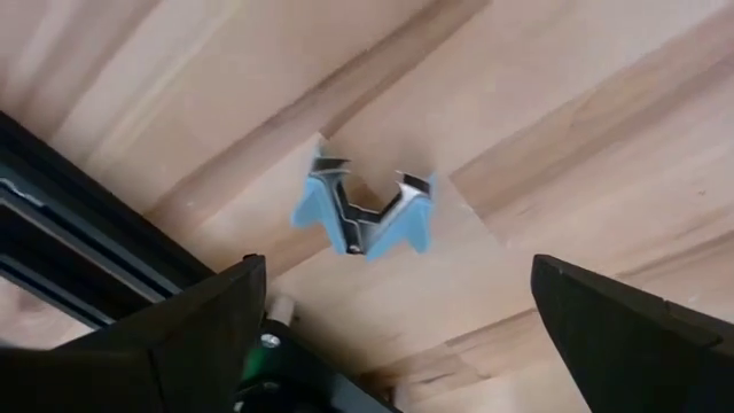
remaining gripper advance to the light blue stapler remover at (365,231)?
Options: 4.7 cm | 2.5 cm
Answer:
4.7 cm
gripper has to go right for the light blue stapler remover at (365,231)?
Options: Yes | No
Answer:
No
